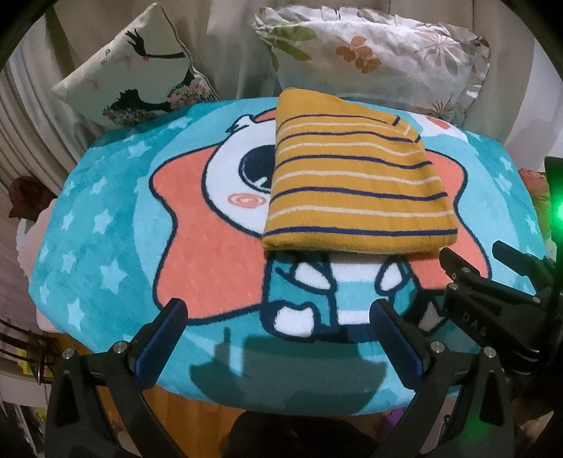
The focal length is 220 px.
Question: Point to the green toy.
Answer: not in the image

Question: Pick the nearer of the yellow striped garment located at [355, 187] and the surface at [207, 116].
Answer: the yellow striped garment located at [355, 187]

